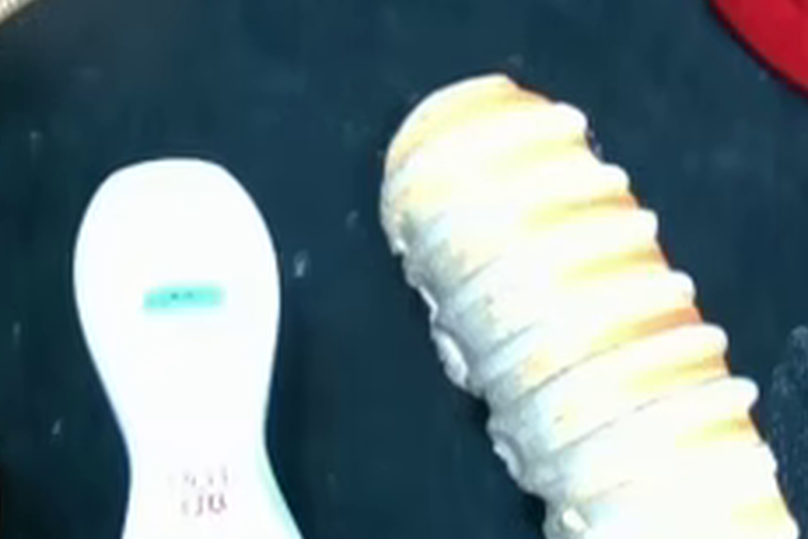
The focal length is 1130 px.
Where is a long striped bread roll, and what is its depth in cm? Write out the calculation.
Location: (575, 341)
Endpoints: (485, 402), (686, 281)
Size in the image = sqrt((686 - 485)^2 + (402 - 281)^2) = 235 px
True size: about 5.7 cm
Distance from the camera = focal length * true size / size in the image = 1130 * 5.7 / 235 = 27.4 cm
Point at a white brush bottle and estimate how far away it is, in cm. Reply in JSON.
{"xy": [169, 253], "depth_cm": 26.3}
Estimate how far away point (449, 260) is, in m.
0.283
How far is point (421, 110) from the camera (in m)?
0.297
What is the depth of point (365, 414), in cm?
29.1
